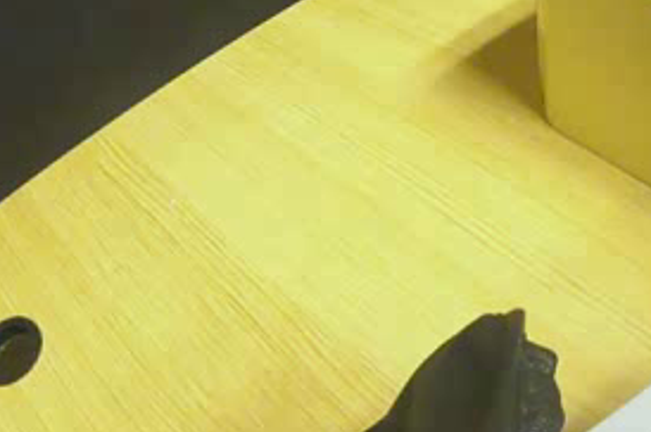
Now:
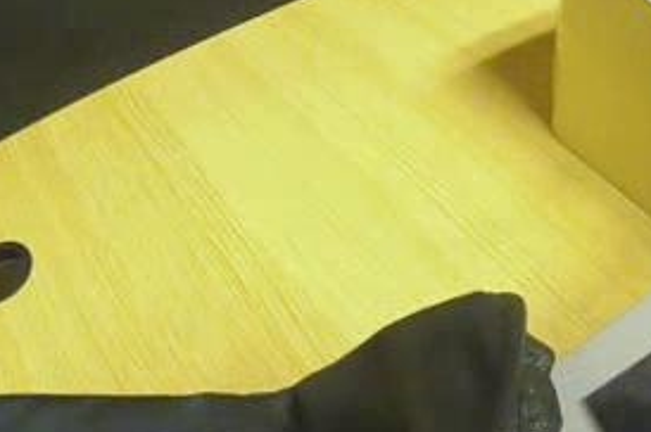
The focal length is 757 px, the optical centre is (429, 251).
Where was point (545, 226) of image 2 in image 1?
[555, 219]
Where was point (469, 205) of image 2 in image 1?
[476, 210]
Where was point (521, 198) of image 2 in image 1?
[527, 194]
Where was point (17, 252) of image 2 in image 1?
[25, 327]
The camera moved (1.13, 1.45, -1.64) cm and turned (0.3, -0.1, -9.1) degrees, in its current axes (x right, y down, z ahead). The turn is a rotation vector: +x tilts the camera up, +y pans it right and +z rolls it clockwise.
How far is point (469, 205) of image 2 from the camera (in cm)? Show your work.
Same point in image 1: (476, 210)
Lens distortion: too large to triangulate
Depth ≈ 50.4 cm
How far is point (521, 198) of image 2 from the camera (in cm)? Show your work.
Same point in image 1: (527, 194)
Lens distortion: too large to triangulate
Depth ≈ 50.8 cm
